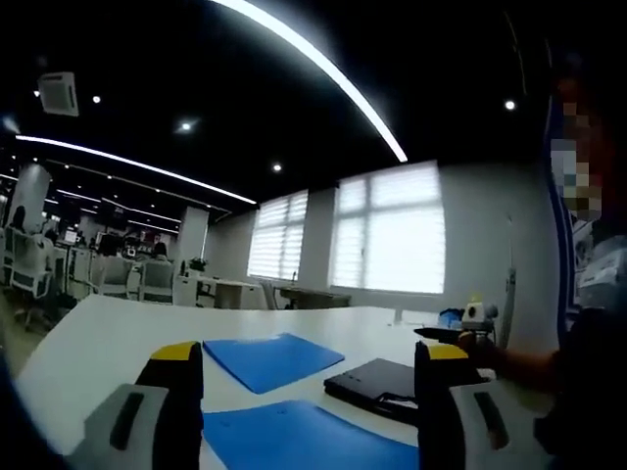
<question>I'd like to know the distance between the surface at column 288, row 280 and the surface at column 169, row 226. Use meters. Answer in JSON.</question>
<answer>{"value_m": 4.71}</answer>
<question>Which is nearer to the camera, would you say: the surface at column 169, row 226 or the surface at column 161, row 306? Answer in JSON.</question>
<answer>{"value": "surface at column 161, row 306"}</answer>
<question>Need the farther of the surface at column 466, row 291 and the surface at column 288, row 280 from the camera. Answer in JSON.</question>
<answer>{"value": "surface at column 288, row 280"}</answer>
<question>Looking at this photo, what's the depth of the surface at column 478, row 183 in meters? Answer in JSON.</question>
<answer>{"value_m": 1.87}</answer>
